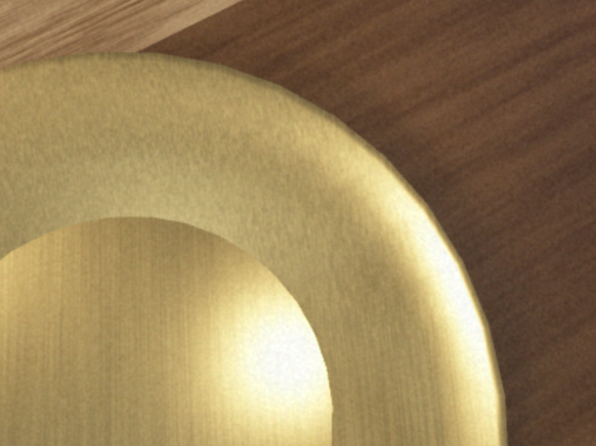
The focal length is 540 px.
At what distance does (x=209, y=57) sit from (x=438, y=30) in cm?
8.4

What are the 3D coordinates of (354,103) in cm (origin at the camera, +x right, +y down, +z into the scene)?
(2.0, -4.2, 19.3)

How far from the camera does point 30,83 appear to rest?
17.7 cm

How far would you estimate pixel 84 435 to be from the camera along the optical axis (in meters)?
0.168

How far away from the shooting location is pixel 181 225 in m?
0.182

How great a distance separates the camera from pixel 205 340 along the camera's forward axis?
173 millimetres

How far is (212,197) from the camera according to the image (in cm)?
17.9

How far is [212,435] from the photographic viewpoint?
166 millimetres

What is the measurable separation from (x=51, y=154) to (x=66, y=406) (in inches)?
3.11

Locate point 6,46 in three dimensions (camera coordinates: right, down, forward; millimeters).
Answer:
(-103, -63, 203)

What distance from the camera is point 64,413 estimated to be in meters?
0.170

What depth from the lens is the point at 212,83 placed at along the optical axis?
0.571 ft

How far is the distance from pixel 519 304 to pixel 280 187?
88 mm
